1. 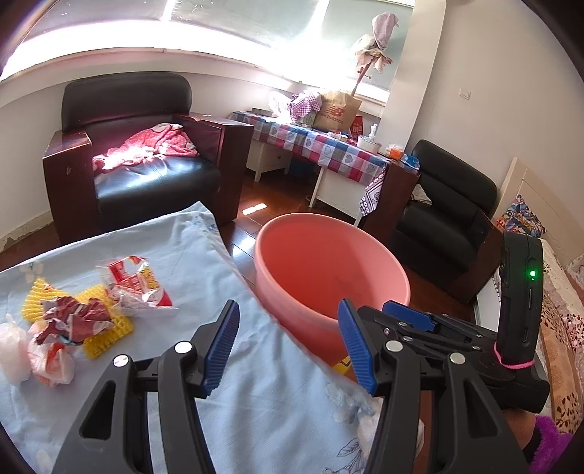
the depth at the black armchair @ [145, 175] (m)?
0.713
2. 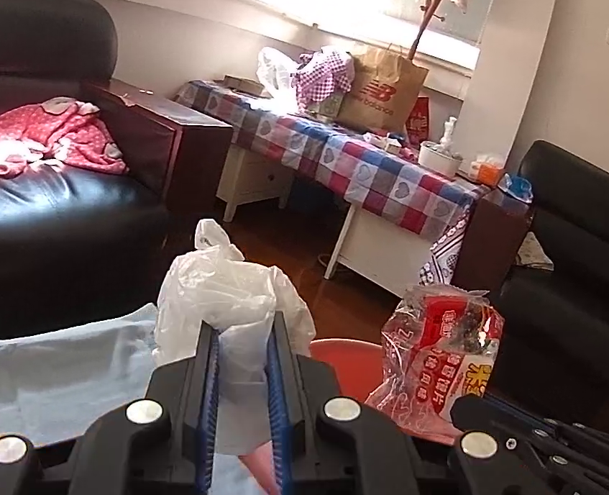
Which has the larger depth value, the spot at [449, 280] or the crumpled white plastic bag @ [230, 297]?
spot at [449, 280]
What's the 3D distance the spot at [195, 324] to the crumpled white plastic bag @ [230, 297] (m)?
0.013
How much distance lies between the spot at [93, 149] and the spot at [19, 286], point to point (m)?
0.461
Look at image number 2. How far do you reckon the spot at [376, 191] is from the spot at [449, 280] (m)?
0.397
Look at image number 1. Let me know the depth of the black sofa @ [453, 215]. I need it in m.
1.312
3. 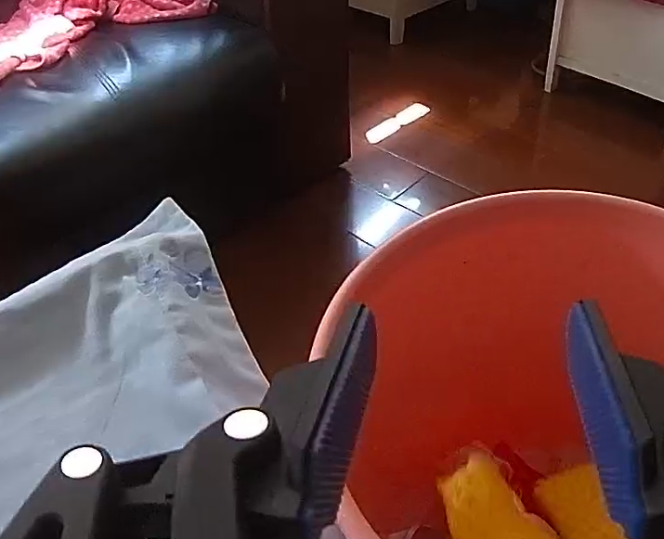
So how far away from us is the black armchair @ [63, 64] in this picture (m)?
0.831
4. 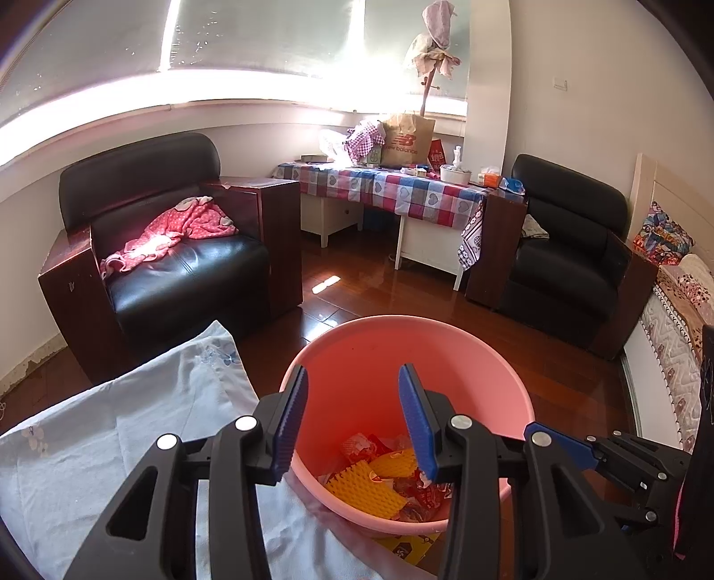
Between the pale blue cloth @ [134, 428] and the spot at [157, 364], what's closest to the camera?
pale blue cloth @ [134, 428]
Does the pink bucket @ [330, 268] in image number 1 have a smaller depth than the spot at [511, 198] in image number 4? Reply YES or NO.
YES.
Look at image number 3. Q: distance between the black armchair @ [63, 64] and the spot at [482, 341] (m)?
0.828
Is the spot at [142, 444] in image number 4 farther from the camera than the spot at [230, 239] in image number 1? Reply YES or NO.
NO.
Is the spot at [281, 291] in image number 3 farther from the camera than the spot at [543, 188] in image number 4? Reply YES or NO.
NO.
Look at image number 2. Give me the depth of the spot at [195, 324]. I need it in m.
0.126
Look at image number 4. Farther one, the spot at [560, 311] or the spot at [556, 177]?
spot at [556, 177]
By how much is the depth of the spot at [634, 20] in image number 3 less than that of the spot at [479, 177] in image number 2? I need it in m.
0.594
